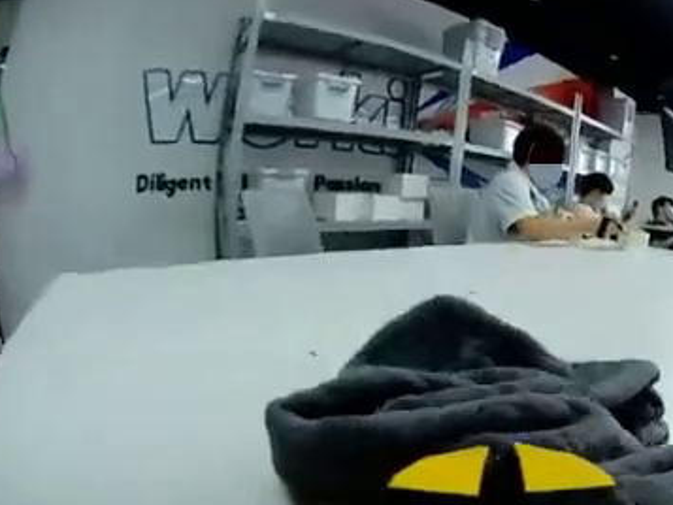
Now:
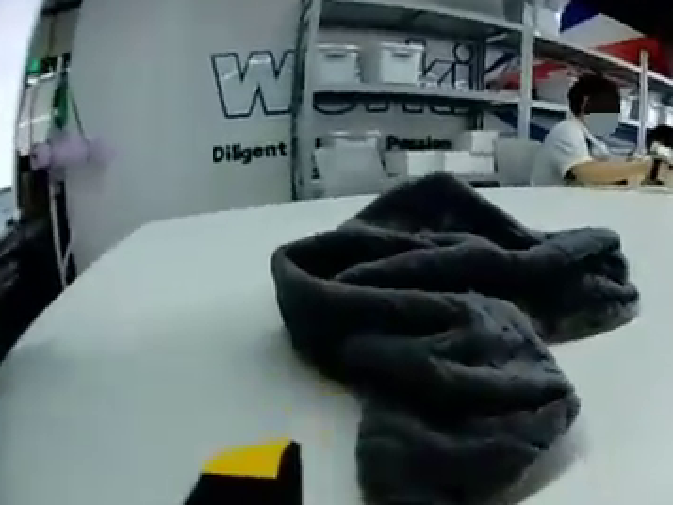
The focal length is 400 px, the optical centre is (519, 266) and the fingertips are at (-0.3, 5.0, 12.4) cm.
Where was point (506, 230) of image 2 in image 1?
[532, 359]
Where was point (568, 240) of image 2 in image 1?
[614, 379]
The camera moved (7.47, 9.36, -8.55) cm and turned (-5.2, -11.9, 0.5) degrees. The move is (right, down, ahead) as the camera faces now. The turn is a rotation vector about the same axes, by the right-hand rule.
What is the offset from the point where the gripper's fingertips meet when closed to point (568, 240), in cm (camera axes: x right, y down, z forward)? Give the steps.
Match in image 1: (614, 379)
Lens distortion: small
Corrected for the turn = (614, 379) rotated by (5.2, 11.9, -0.5) degrees = (705, 346)
Parallax in x = 705 - 568 = 137 px
Pixels from centre = 705 - 519 = 186 px
Depth = (focal length · move right - pixels from centre · move ahead) / parallax = (400 · 7.47 - 186 · (-8.55)) / 137 = (2988 - (-1590.3)) / 137 = 4578.3 / 137 = 33.4 cm
Right of the camera = (x - centre x) · depth / focal length = (568 - 519) · 33.4 / 400 = 4.1 cm
Down from the camera = (y - centre y) · depth / focal length = (240 - 266) · 33.4 / 400 = -2.2 cm
From the fingertips = (right, down, depth) - fingertips = (4.1, -2.2, 33.4) - (-0.3, 5.0, 12.4) = (4.4, -7.2, 21.0) cm
Between the fingers? no
